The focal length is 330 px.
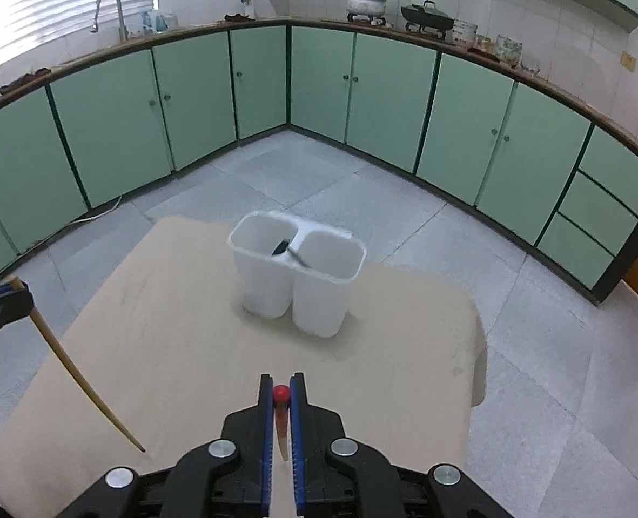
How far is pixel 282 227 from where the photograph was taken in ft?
1.335

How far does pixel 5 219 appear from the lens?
37.82 inches

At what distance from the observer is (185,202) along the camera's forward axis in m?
1.490

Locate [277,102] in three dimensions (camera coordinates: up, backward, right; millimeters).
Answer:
(1015, -1966, -237)

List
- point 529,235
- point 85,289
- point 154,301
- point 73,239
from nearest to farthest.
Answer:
point 154,301 → point 85,289 → point 73,239 → point 529,235

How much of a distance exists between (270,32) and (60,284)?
172.3 centimetres

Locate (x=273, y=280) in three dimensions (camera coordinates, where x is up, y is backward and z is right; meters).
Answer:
(-0.025, -0.385, -0.054)

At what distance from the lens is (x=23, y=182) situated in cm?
97.5

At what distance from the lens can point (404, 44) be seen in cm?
131.9

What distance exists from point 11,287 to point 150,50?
150.0 centimetres

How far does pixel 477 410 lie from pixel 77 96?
6.238 feet

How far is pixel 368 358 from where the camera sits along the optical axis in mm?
412

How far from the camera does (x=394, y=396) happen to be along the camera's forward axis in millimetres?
377

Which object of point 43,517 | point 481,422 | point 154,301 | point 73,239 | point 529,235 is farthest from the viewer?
point 529,235

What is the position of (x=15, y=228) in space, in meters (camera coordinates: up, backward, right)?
(0.191, -1.023, -1.341)

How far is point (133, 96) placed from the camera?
120.3cm

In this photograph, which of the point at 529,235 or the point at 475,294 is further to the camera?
the point at 529,235

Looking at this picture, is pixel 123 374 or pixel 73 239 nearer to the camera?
pixel 123 374

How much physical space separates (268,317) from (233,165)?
150.4cm

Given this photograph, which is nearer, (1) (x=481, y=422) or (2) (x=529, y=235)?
(1) (x=481, y=422)

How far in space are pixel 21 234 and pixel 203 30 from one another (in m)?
1.309

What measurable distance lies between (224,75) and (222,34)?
0.246m

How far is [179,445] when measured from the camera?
0.304 m
